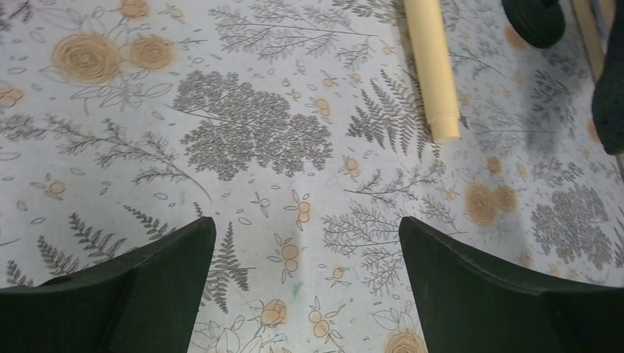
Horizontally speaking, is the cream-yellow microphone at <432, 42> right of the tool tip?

Yes

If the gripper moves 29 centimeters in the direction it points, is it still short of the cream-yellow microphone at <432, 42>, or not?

No

